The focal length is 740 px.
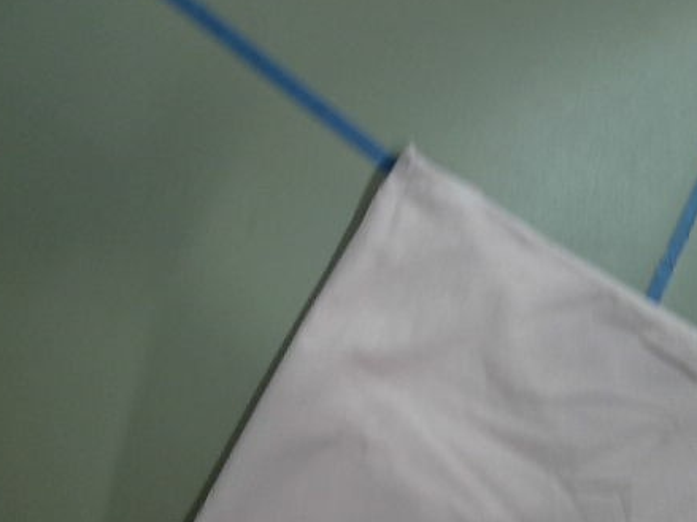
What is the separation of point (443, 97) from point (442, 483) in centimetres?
19.4

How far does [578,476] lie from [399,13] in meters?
0.253

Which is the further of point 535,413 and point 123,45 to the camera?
point 535,413

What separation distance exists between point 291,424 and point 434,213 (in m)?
0.126

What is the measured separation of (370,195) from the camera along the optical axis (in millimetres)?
362

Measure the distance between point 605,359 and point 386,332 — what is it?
4.83 inches

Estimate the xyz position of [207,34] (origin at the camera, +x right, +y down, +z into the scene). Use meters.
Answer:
(-0.067, -0.107, 0.352)

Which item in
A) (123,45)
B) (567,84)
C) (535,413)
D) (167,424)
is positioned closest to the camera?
(167,424)

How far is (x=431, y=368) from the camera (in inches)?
13.96

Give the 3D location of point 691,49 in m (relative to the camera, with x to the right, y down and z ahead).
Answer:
(0.203, -0.125, 0.446)

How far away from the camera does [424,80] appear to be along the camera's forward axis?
0.385 metres

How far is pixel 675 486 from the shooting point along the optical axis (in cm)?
38.5

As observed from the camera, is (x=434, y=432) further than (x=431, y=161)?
No

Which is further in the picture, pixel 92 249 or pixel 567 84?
pixel 567 84

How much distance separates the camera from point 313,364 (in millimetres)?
337

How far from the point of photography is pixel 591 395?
380mm

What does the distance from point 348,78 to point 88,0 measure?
4.96 inches

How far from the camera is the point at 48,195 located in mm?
316

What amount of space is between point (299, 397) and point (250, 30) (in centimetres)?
17.7

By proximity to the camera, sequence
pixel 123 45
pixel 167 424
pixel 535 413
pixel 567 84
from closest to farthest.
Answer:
pixel 167 424, pixel 123 45, pixel 535 413, pixel 567 84

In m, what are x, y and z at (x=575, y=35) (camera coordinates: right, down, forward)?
(0.127, -0.126, 0.421)

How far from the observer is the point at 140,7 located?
0.345m

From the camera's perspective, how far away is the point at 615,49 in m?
0.428
